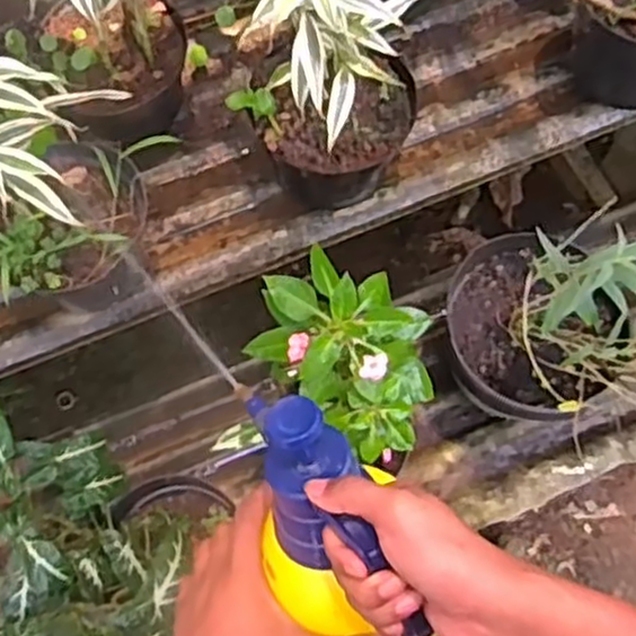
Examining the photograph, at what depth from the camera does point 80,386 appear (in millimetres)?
1791

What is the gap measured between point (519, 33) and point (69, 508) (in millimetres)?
798

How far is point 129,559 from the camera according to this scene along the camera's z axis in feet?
3.00

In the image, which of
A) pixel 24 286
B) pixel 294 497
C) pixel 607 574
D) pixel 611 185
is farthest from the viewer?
pixel 607 574

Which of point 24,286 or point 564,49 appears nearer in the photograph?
point 24,286

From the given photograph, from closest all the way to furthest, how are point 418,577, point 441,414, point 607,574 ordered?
1. point 418,577
2. point 441,414
3. point 607,574

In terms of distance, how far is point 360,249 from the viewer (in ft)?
5.79

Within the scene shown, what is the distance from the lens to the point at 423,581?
455 millimetres

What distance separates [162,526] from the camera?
98.9cm

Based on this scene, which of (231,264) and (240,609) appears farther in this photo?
(231,264)

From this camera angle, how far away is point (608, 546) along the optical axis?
1.62 metres

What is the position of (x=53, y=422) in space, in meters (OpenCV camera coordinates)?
(-0.559, 0.220, 1.745)

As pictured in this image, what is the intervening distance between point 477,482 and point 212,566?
65.6cm

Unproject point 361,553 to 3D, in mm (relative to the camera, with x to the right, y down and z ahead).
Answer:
(24, 133, 481)

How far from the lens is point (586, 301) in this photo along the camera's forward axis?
90.2 centimetres

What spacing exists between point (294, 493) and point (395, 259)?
4.273 feet

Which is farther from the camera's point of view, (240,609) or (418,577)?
(240,609)

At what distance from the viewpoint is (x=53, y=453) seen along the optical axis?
2.990 feet

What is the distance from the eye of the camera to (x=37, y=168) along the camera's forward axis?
743 millimetres

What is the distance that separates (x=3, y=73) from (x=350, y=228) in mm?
455

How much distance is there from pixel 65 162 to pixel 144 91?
0.13 metres

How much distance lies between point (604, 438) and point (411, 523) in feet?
2.69

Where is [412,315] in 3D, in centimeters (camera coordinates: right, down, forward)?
(10.1, -0.4, 90.1)
